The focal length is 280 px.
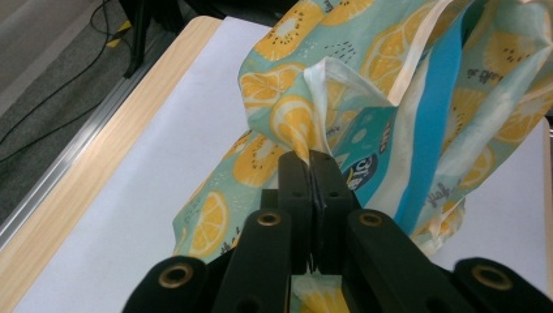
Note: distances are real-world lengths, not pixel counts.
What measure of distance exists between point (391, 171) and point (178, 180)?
0.969 ft

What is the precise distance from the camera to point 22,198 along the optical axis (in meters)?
1.009

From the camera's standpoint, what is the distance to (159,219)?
0.327 meters

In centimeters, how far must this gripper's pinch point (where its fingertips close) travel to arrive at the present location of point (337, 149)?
3.4

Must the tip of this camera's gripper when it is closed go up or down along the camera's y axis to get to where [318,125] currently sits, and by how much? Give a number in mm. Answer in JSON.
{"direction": "up", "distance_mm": 19}

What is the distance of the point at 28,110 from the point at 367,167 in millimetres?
1516

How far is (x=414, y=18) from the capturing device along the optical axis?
0.108 meters

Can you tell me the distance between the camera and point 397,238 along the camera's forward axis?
0.209ft

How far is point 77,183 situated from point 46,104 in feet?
3.680

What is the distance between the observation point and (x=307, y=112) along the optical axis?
109mm

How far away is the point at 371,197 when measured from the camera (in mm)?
113

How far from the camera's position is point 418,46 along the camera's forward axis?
102mm

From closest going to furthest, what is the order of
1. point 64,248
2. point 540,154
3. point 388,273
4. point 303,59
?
point 388,273
point 303,59
point 64,248
point 540,154

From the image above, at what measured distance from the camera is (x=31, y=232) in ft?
1.082

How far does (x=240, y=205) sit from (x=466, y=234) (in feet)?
0.991

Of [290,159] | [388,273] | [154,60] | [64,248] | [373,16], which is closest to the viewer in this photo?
[388,273]

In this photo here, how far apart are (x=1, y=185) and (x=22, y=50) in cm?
59.4

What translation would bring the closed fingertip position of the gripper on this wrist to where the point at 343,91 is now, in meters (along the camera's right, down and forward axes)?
(0.018, -0.034, 0.002)

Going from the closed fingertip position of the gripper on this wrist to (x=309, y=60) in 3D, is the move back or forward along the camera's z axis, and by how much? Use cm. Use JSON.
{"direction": "forward", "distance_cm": 4.0}

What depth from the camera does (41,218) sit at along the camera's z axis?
338 mm

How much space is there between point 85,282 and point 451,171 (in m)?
0.353

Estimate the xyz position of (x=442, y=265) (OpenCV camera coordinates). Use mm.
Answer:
(180, 118, 304)

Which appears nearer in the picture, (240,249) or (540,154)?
(240,249)

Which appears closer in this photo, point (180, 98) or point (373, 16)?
point (373, 16)

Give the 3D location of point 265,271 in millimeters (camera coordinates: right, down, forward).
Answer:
(-2, 22, 55)

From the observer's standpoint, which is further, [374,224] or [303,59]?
[303,59]

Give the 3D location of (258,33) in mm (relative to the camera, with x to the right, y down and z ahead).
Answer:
(-30, -204, 467)
